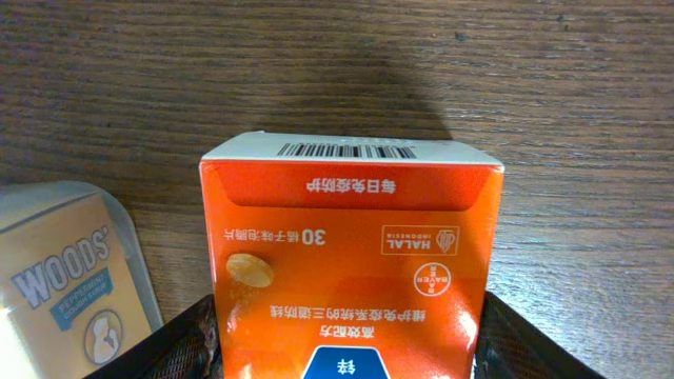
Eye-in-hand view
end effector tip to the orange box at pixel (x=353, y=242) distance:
1.1 inches
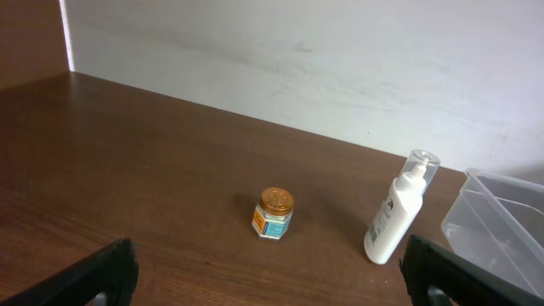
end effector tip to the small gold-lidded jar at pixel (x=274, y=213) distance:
8.3 inches
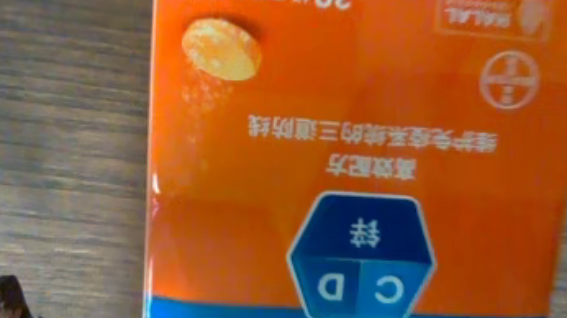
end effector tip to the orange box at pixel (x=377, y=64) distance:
1.9 inches
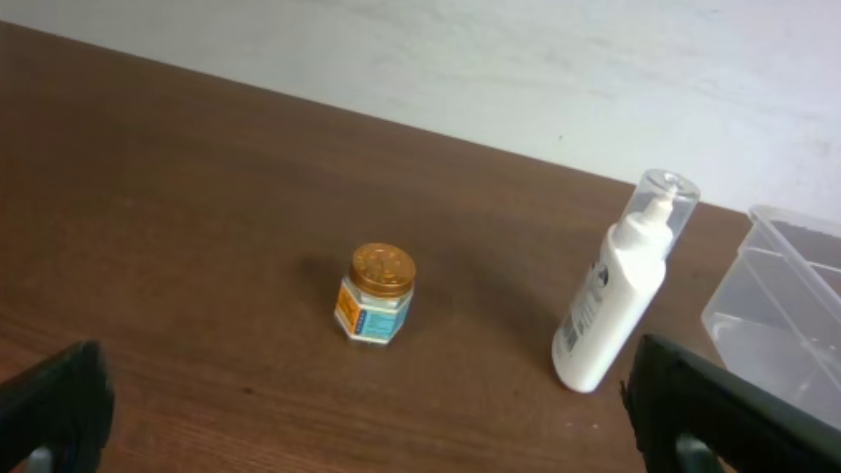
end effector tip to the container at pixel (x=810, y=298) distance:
12.9 inches
